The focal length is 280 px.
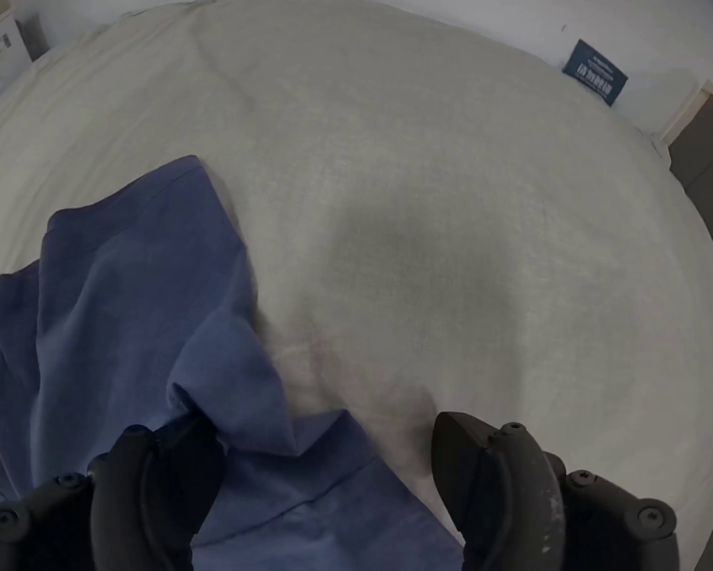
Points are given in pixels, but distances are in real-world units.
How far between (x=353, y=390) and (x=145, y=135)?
208mm

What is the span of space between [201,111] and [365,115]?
0.115 m

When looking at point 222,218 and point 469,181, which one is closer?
point 222,218

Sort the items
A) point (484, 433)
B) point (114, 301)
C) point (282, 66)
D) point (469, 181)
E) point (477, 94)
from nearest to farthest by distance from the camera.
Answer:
point (484, 433), point (114, 301), point (469, 181), point (282, 66), point (477, 94)

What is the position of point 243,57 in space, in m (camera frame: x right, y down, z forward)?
(-0.102, -0.219, 0.194)

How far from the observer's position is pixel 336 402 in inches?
4.09

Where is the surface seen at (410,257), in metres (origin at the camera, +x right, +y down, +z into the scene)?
(0.025, -0.013, 0.126)

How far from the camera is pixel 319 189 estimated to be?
13.4cm

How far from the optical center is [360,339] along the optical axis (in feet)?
0.357

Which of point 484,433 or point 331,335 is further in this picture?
point 331,335

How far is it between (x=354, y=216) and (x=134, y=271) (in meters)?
0.102

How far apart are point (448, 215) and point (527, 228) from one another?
2.14 inches

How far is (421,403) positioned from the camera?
0.104 meters

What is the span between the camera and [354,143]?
15.2 centimetres

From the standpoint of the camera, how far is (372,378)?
0.105 metres

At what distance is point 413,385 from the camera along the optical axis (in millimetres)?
105

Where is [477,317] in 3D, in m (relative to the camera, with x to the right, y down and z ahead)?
(0.055, 0.014, 0.119)

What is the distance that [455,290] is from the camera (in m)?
0.123

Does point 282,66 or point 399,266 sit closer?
point 399,266

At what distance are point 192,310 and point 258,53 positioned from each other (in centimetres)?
26.3

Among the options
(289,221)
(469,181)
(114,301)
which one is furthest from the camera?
(469,181)

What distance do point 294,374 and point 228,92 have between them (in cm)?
20.3

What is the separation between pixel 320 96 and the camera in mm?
171
